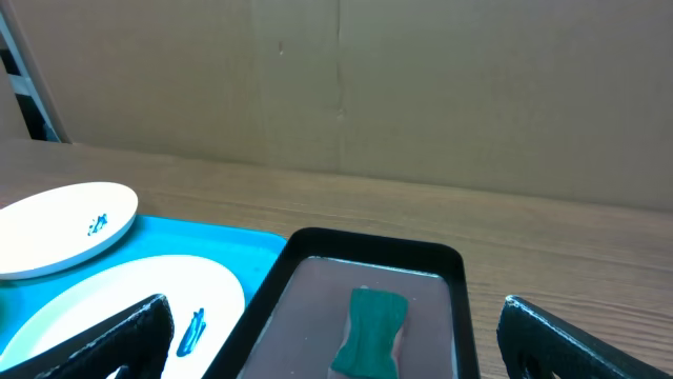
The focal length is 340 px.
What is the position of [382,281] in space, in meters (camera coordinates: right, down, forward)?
(0.054, 0.103, 0.376)

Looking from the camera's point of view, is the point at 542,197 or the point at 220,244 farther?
the point at 542,197

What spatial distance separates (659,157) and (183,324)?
26.51 inches

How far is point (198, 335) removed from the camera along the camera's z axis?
30.6 centimetres

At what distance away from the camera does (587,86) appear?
19.13 inches

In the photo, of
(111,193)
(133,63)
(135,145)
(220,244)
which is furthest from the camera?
(135,145)

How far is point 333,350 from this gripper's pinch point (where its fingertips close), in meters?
0.228

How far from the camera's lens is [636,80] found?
468 mm

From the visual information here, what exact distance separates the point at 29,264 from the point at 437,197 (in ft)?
1.838

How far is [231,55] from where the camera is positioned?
0.605 metres

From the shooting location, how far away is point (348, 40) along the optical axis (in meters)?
0.542

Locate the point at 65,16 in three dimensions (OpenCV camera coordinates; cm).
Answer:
(-54.3, -34.8, 68.6)

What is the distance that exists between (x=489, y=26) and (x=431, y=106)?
13.7cm

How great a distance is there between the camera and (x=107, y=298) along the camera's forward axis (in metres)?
0.339

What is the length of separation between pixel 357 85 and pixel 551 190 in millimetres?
369

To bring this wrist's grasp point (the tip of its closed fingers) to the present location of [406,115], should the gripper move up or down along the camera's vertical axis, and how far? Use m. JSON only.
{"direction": "up", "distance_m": 0.157}

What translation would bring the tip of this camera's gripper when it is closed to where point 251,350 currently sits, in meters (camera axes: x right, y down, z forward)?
(-0.070, 0.105, 0.199)

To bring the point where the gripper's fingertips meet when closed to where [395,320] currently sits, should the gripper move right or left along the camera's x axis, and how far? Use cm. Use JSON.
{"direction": "right", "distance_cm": 5.5}

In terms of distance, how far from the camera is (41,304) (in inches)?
13.42

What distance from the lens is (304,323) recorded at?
322mm

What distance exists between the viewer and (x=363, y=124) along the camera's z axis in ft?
1.966

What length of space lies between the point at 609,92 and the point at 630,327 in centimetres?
33.2

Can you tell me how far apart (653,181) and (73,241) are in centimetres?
83.0

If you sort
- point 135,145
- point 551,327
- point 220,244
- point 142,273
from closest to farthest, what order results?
1. point 551,327
2. point 142,273
3. point 220,244
4. point 135,145

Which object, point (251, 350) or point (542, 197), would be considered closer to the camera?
point (251, 350)

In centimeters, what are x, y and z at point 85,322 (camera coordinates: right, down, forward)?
(-23.0, 12.5, 31.3)

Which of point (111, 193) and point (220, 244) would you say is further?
point (111, 193)
